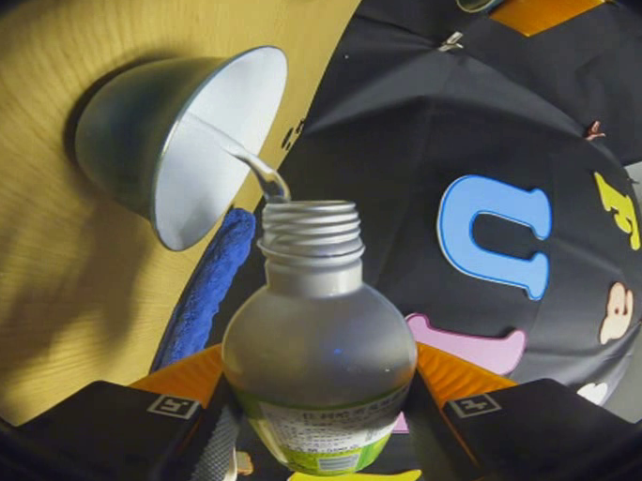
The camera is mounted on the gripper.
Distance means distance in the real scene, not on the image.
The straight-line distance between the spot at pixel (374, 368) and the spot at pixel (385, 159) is 558 mm.
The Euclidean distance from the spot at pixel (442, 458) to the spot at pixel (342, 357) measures 49 mm.
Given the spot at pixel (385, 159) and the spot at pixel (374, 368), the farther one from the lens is the spot at pixel (385, 159).
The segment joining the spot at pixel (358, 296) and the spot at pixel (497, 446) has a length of 69 mm.
